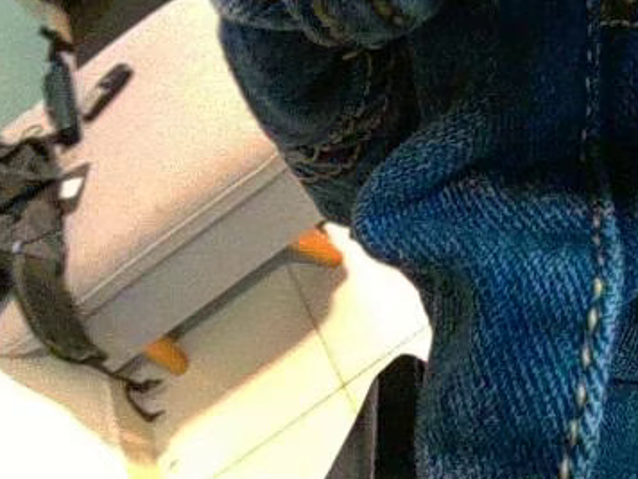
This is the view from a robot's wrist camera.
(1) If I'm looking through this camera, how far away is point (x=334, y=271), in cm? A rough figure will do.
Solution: 126
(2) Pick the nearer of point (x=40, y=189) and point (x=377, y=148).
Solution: point (x=377, y=148)
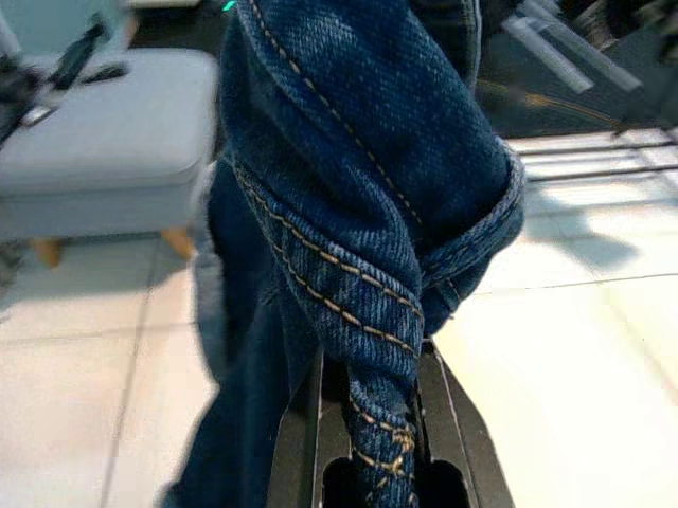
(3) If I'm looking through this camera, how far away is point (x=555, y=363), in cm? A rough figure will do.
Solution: 94
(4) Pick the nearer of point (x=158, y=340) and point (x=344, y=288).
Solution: point (x=344, y=288)
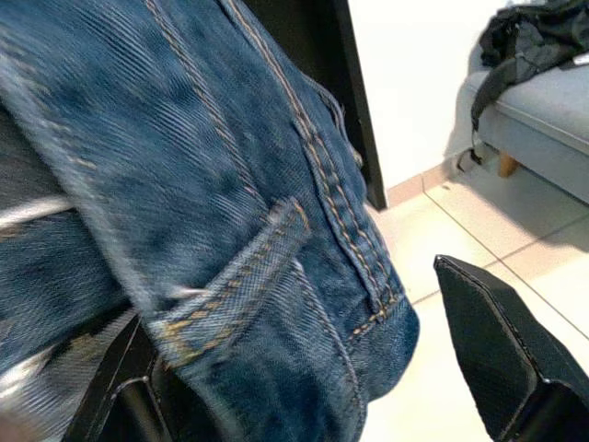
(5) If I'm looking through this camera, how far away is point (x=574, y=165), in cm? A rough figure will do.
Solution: 84
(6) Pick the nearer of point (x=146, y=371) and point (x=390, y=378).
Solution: point (x=146, y=371)
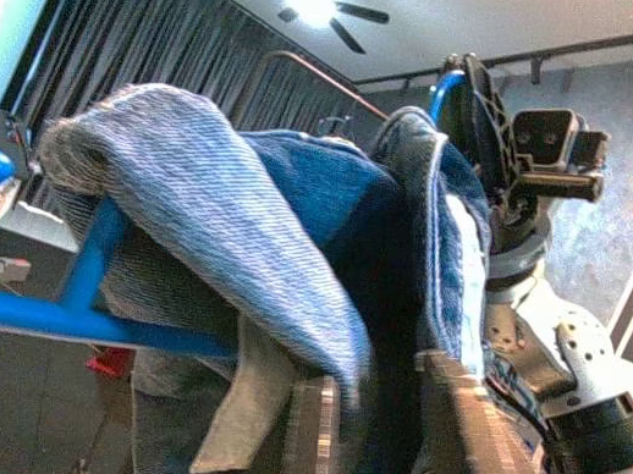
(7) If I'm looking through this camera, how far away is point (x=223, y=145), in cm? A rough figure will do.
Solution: 11
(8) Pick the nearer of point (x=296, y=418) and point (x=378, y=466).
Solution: point (x=296, y=418)
